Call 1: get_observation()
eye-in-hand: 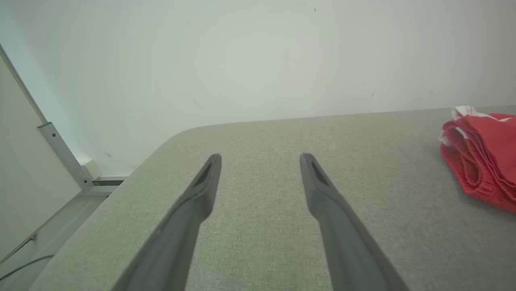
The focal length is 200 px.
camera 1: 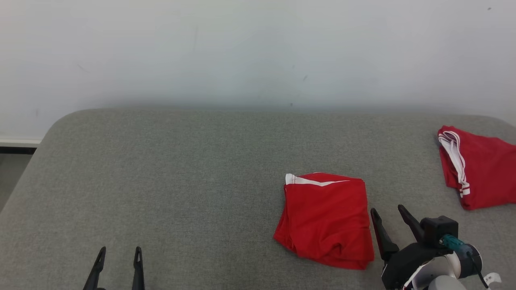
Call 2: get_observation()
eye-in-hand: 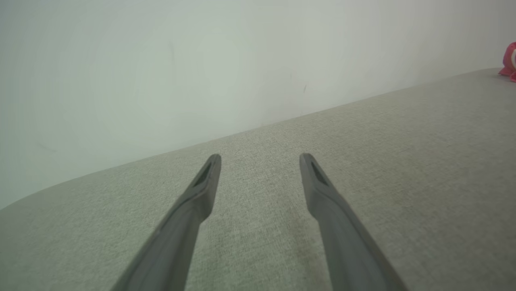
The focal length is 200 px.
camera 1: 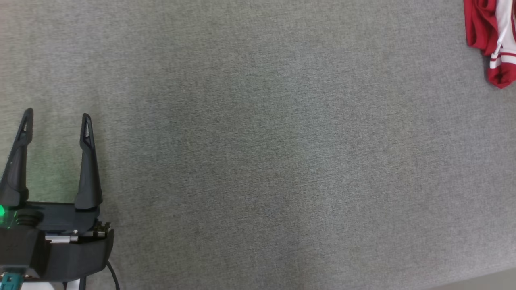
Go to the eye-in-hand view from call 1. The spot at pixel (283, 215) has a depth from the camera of 24.1 centimetres.
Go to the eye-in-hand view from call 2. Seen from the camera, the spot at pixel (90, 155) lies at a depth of 42.5 centimetres.
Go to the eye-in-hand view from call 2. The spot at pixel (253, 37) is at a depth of 40.0 centimetres.
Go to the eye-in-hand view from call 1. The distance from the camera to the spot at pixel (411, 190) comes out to 24.1 centimetres.
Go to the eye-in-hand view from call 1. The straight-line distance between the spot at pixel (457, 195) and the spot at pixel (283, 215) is 21.3 centimetres.
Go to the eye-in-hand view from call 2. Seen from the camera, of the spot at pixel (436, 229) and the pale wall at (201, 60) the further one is the pale wall at (201, 60).
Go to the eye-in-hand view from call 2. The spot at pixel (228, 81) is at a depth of 42.8 centimetres.
